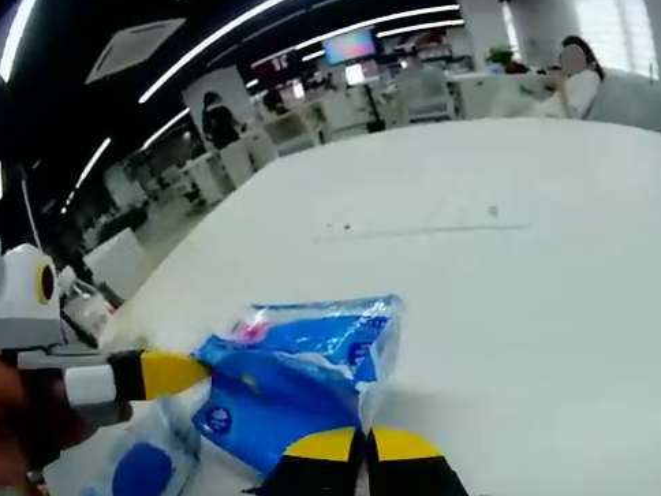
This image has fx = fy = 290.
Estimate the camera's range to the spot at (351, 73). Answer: 113.4 inches.
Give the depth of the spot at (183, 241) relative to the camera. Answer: 27.4 inches.
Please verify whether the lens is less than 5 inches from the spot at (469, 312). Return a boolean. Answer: False
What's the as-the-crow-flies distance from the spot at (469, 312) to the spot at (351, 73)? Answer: 132.8 inches.
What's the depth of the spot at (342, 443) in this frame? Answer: 3.3 inches.
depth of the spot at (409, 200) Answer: 16.6 inches.
